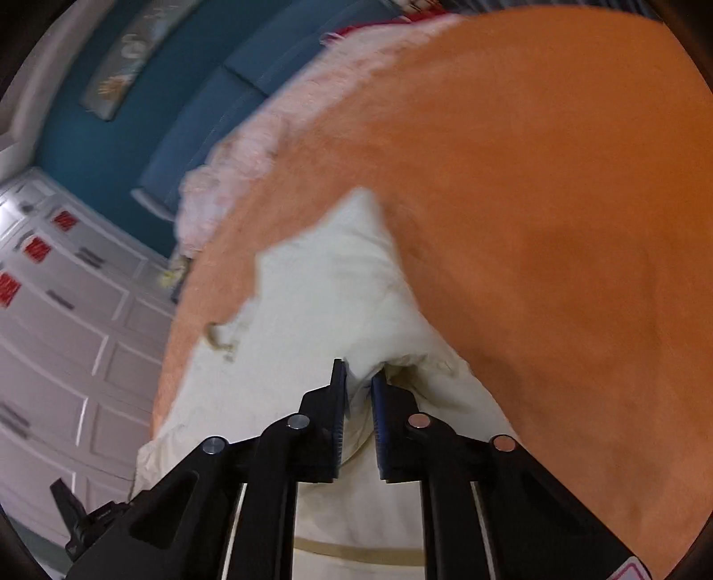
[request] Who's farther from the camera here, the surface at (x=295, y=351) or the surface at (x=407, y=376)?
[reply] The surface at (x=295, y=351).
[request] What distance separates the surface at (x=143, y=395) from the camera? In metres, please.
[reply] 1.085 meters.
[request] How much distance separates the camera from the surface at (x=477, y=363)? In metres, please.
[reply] 0.141 meters.
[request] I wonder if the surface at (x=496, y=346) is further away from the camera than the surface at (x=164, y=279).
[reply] No.
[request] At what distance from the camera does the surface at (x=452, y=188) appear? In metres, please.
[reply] 0.223 meters.
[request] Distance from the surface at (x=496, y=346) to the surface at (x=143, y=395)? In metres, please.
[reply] 1.621 meters.
